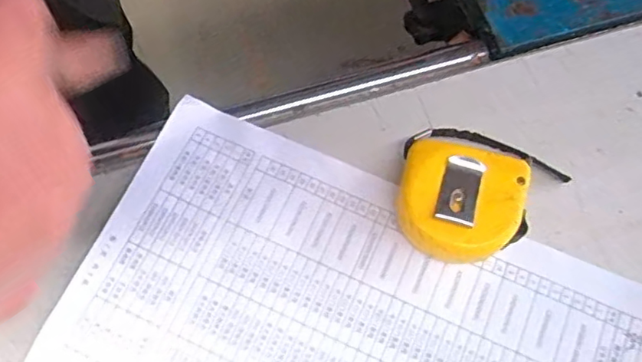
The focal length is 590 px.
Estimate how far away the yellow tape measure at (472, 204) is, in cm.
31.6
